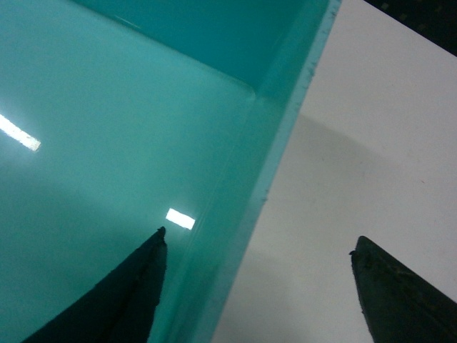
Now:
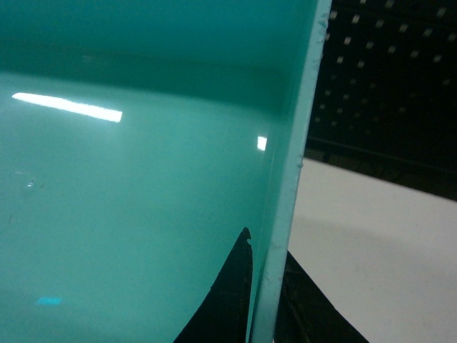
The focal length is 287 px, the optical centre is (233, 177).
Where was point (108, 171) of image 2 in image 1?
out of view
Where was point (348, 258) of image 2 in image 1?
[404, 132]
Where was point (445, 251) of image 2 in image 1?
out of view
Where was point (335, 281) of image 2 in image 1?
[383, 156]
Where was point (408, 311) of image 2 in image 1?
out of view
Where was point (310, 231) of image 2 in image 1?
[361, 88]
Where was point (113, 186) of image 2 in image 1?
out of view
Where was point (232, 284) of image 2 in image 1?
on the gripper
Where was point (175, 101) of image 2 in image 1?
out of view
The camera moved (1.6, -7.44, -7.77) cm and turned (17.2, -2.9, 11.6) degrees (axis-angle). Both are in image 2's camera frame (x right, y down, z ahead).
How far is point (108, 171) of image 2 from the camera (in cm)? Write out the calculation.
In image 1: out of view, so can't triangulate
Depth: about 18.4 cm
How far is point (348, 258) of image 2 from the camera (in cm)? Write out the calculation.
In image 1: (404, 132)
Lens distortion: small
With the camera's turn undone = (404, 132) rotated by (-17.2, 2.9, -11.6) degrees = (417, 183)
Parallax in y = 183 - 258 = -75 px
Pixels from centre = 183 - 177 = 6 px
Depth = (focal length * move down - pixels from centre * move ahead) / parallax = (287 * (-7.44) - 6 * (-7.77)) / (-75) = (-2135.28 - (-46.62)) / (-75) = -2088.66 / (-75) = 27.8 cm
